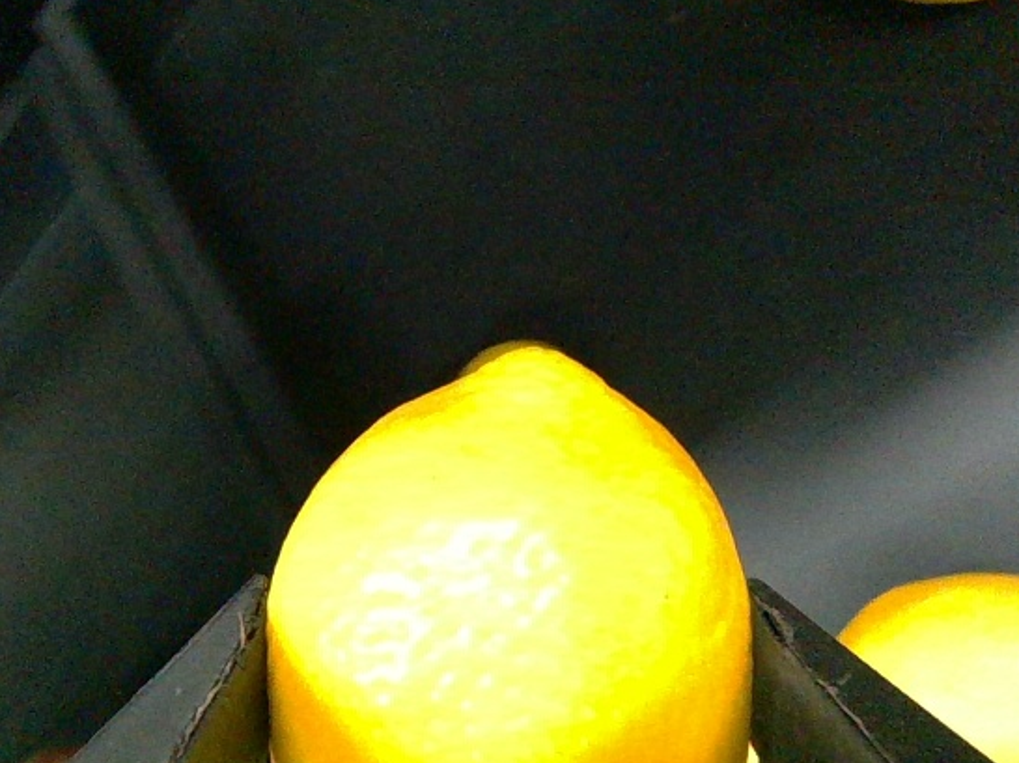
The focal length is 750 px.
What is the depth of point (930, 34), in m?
0.296
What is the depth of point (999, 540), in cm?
26.1
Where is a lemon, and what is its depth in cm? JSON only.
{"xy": [514, 618], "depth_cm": 7.6}
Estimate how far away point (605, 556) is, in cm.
7.9
